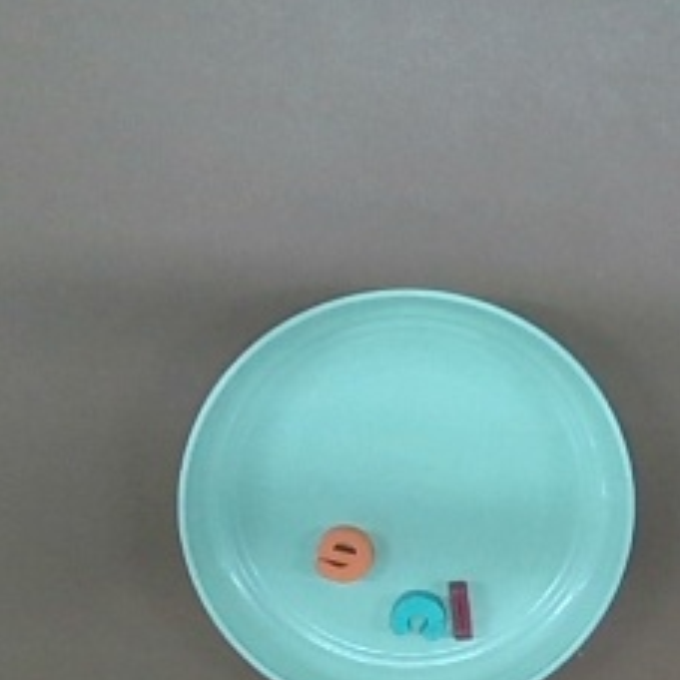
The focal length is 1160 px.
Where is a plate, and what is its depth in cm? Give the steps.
Position in the image: (411, 417)
Edges: (181, 506), (633, 506)
Size in pixels = 633 − 181 = 452 px
Actual size ≈ 19.8 cm
Depth = focal length × actual size ÷ size in pixels = 1160 × 19.8 ÷ 452 = 50.8 cm
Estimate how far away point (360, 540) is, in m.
0.528
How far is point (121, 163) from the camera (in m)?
0.494
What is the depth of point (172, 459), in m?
0.523
